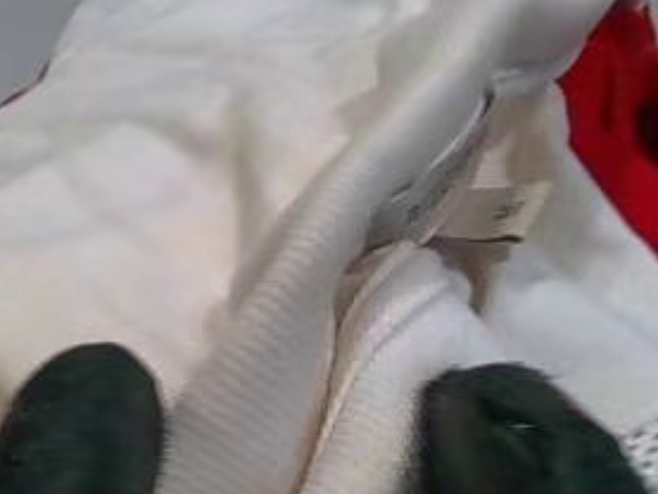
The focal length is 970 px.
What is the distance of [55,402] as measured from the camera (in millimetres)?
81

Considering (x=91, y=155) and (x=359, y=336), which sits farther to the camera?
(x=91, y=155)

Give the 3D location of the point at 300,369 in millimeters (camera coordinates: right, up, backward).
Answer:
(-3, -13, -100)

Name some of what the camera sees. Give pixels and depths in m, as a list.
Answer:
- cream garment (155, 226): 0.153 m
- small label (483, 207): 0.145 m

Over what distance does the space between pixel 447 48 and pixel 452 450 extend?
0.068m

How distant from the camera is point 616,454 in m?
0.079

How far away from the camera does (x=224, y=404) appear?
9.4 centimetres

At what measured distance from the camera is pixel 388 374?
0.103 meters

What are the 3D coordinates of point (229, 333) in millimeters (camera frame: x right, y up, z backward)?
(-10, -9, -99)

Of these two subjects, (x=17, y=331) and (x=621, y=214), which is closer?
(x=17, y=331)

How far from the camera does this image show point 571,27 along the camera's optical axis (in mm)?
165

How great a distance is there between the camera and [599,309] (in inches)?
5.50

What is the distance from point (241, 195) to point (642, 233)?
0.066 m

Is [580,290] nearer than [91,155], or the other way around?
[580,290]

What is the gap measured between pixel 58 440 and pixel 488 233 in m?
0.081

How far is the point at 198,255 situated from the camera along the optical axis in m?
0.145

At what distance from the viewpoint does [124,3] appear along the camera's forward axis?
1.046 ft
